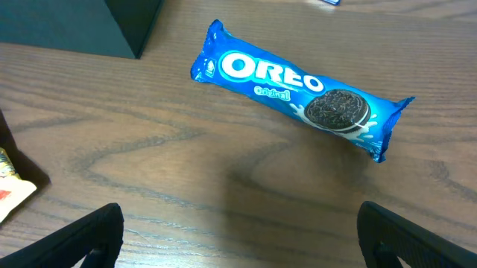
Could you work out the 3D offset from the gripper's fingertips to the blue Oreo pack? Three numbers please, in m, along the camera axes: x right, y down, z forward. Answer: (0.083, -0.051, 0.090)
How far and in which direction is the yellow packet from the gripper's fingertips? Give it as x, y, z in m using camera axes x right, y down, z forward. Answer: (-0.170, 0.009, 0.092)
